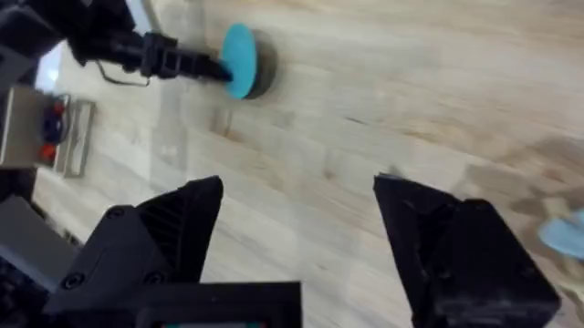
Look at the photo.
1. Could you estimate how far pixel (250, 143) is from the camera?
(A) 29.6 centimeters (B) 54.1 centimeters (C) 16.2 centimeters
(B) 54.1 centimeters
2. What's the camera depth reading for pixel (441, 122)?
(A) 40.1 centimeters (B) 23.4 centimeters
(A) 40.1 centimeters
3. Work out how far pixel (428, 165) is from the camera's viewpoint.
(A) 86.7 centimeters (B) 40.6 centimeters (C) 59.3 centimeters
(B) 40.6 centimeters
